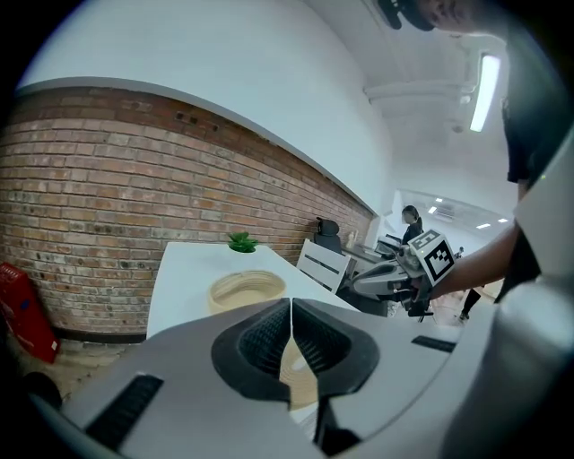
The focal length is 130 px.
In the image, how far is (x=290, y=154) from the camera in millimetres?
929

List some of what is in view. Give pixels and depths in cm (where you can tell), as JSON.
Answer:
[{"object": "lid", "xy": [300, 382]}, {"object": "box", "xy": [246, 292], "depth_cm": 38.8}]

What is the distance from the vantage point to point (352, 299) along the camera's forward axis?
0.855 meters

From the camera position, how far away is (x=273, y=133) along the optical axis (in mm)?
661

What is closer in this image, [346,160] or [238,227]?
[238,227]

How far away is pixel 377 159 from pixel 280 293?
239.8cm

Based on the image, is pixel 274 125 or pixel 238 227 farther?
pixel 238 227

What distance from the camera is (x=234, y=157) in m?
0.690

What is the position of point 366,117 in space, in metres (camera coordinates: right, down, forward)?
(0.987, -1.452, 1.306)

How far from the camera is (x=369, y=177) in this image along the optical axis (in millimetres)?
1703

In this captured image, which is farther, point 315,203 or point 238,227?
point 315,203

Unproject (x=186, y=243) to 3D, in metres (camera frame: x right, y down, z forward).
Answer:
(-0.548, 0.069, 0.616)

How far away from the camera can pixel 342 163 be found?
1169mm

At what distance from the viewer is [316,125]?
0.842 metres

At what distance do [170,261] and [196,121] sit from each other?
0.680 metres

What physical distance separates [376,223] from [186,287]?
3.159m

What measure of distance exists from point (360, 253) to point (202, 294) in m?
1.695

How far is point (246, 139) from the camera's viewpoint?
69.7cm
